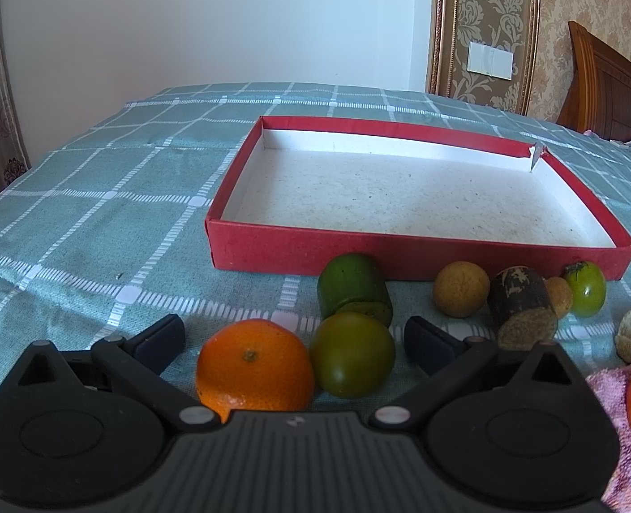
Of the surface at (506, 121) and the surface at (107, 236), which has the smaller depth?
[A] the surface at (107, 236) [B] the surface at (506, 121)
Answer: [A] the surface at (107, 236)
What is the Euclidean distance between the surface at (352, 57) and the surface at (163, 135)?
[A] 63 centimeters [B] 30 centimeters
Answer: [A] 63 centimeters
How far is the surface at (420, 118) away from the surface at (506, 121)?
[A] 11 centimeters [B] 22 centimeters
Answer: [B] 22 centimeters
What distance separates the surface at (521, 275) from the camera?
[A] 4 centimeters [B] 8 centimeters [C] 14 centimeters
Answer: [C] 14 centimeters
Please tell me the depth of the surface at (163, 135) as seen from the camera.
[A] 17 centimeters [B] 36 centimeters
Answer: [B] 36 centimeters
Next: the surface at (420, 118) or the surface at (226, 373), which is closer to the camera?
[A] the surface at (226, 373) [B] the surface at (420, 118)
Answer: [A] the surface at (226, 373)
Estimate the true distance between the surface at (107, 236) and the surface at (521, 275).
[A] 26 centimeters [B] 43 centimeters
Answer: [A] 26 centimeters
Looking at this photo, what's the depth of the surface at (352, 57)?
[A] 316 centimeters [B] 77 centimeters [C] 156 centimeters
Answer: [B] 77 centimeters
